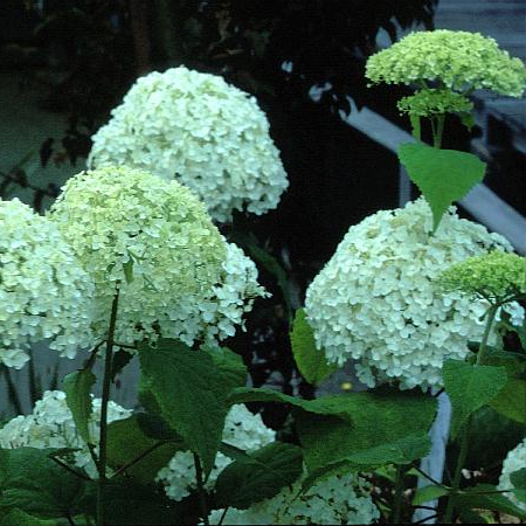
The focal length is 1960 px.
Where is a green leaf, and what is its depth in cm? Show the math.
Pixel: (187, 393)
Edges: (160, 340), (214, 462)
Apparent size = √((214 − 160)² + (462 − 340)²) = 133 px
Actual size ≈ 11.5 cm
Depth = focal length × actual size / apparent size = 1960 × 11.5 / 133 = 169.5 cm
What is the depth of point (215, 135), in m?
2.108
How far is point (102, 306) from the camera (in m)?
1.717
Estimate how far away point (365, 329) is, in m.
1.896
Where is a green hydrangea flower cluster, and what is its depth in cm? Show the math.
Pixel: (489, 277)
Edges: (440, 278), (525, 276)
Apparent size = √((525 − 440)² + (278 − 276)²) = 85 px
Actual size ≈ 7.7 cm
Depth = focal length × actual size / apparent size = 1960 × 7.7 / 85 = 177.6 cm
